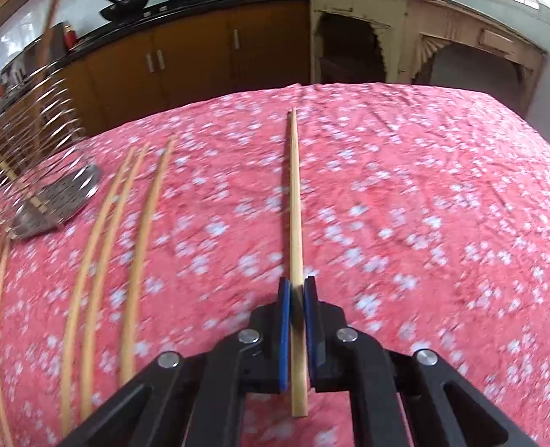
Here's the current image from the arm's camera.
Operator: camera to point (252, 241) longer than camera to point (267, 53)? True or false?
Robot: False.
Operator: Estimate the true distance between point (469, 103) and point (337, 277). Tell me briefly.
Robot: Roughly 15.0 inches in a straight line.
Operator: Say how far point (198, 49) is from point (267, 53). Tell me briefly.
Robot: ~13.4 inches
Operator: Find the distance between point (198, 49) and the camera. Tell me briefly.
Robot: I'd say 38.4 inches.
Operator: I'm wondering how far point (325, 134) is from point (394, 231). Tell me briefly.
Robot: My estimate is 4.6 inches.
Operator: Is the separation between point (469, 103) and the camera under 30 inches? True or false?
Robot: True.
Operator: For this image, determine the depth of point (337, 277). Tell me briefly.
Robot: It's about 5.1 inches away.
Operator: Let me know the depth of point (394, 231). Tell me briefly.
Robot: 5.7 inches from the camera.
